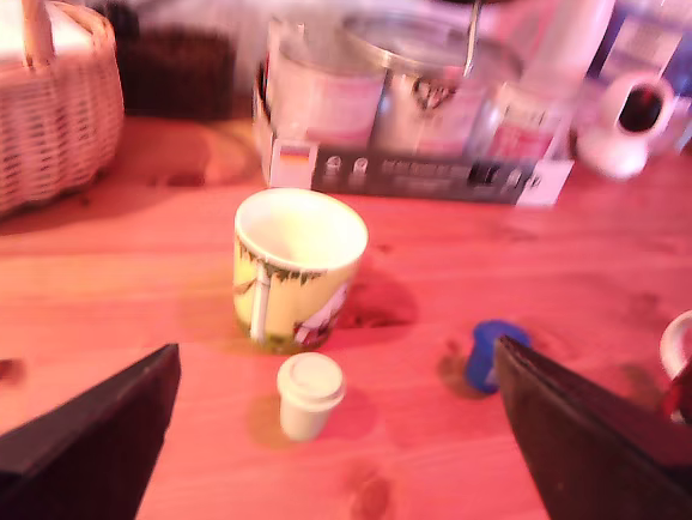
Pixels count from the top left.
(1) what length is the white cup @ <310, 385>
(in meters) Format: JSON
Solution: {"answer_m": 0.048}
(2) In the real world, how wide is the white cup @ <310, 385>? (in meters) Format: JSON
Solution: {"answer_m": 0.033}
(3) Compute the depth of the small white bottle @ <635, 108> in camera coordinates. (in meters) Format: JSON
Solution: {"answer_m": 0.633}
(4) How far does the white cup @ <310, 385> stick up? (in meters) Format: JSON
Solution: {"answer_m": 0.042}
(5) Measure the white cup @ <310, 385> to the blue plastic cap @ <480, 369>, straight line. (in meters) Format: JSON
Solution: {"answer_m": 0.123}
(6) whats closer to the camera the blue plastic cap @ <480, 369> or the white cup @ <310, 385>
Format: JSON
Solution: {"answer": "white cup"}
